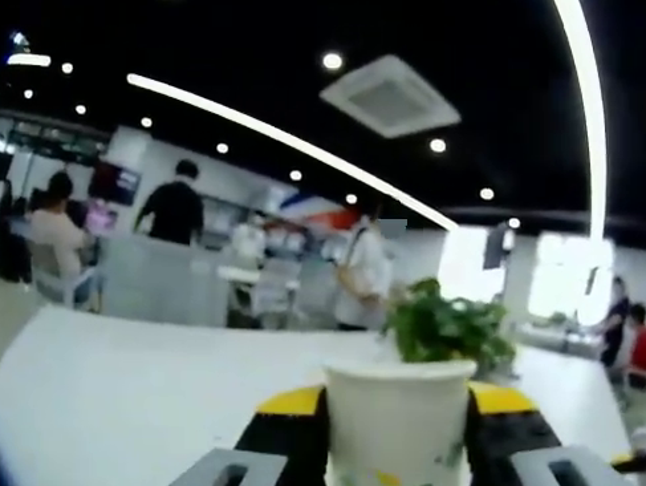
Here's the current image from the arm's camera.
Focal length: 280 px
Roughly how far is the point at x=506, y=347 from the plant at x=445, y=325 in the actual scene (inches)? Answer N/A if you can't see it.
7.8 inches.
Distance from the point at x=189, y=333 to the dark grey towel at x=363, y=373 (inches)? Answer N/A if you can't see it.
N/A
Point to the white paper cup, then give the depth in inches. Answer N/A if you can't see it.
x=394, y=458, 2.8 inches
